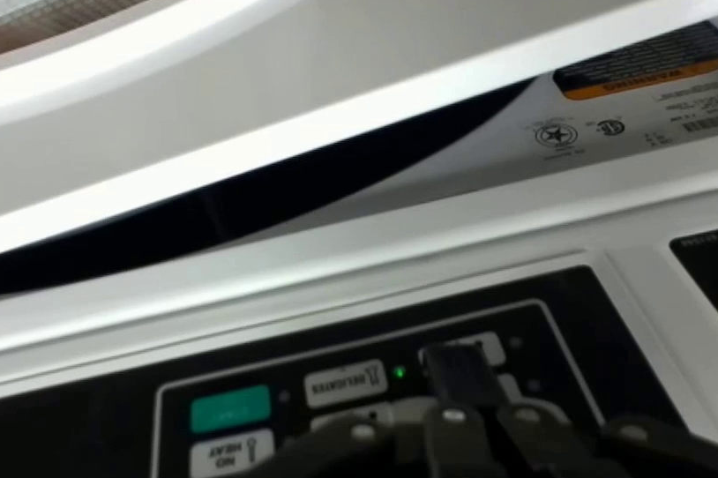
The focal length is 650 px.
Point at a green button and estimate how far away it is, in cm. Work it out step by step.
Location: (235, 408)
Edge pixels: (190, 417), (270, 401)
Apparent size = √((270 − 190)² + (417 − 401)²) = 82 px
Physical size ≈ 2.4 cm
Depth = focal length × physical size / apparent size = 650 × 2.4 / 82 = 19.0 cm
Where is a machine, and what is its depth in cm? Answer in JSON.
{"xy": [585, 135], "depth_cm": 27.9}
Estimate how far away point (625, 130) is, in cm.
27.7
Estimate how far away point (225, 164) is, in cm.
21.8
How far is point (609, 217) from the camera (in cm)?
22.2
